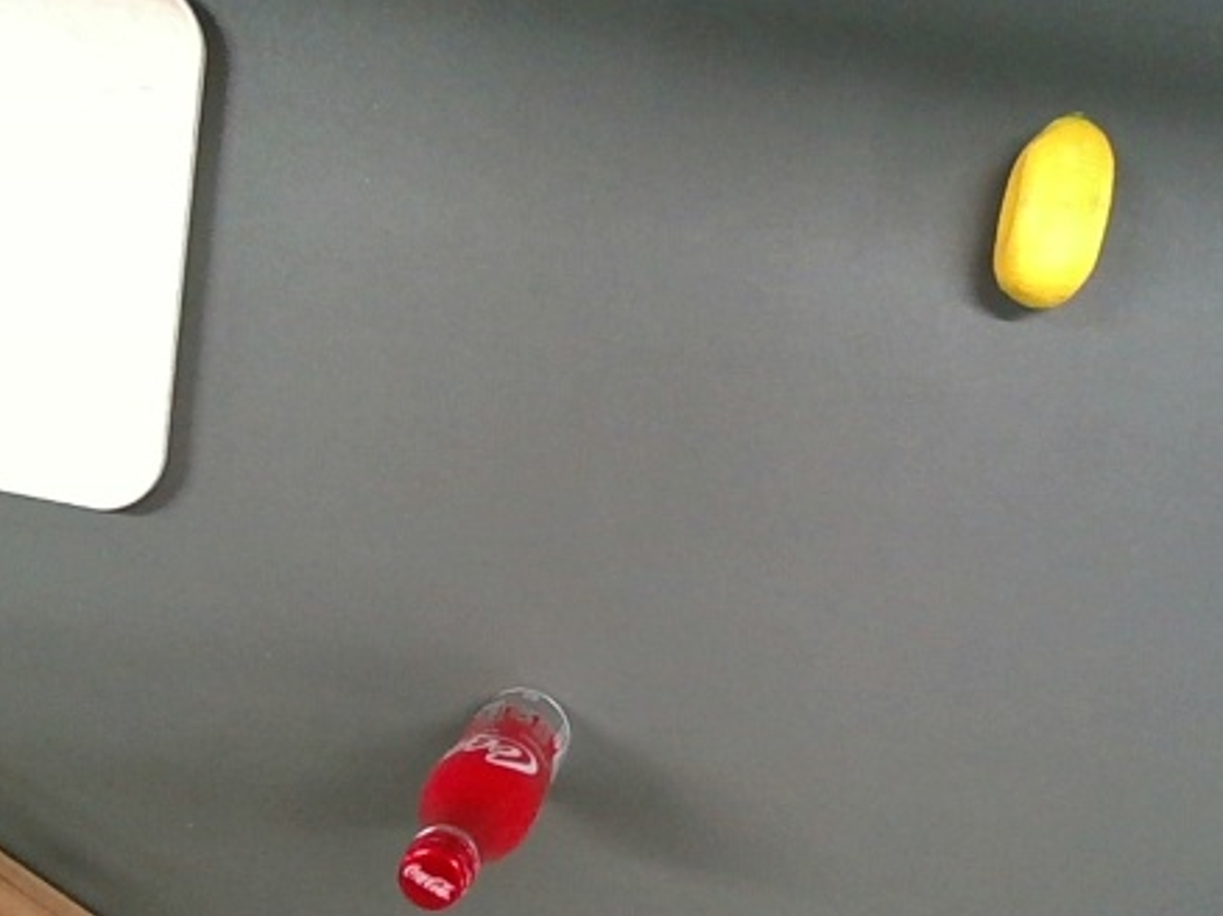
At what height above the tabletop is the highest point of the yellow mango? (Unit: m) 0.050 m
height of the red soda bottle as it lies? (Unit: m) 0.188 m
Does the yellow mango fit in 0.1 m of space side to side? Yes
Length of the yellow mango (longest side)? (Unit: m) 0.090 m
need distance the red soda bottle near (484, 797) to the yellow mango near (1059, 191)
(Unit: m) 0.387 m
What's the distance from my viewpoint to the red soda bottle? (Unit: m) 0.475 m
